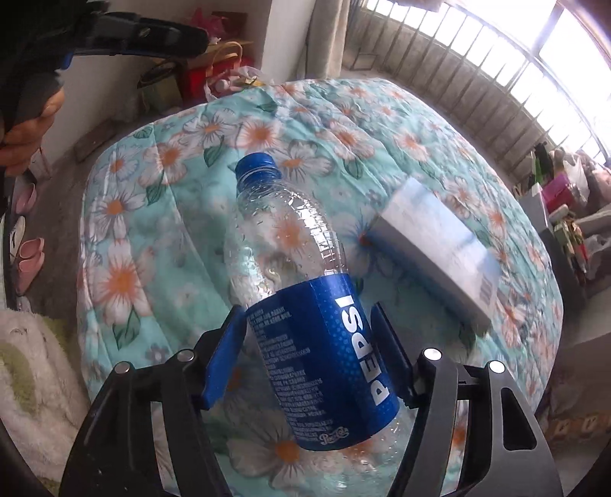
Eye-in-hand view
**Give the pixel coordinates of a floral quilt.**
(160, 214)

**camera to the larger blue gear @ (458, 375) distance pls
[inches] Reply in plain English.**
I don't see the larger blue gear anywhere in the frame.

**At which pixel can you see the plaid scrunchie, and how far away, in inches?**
I can't tell, because I don't see any plaid scrunchie.

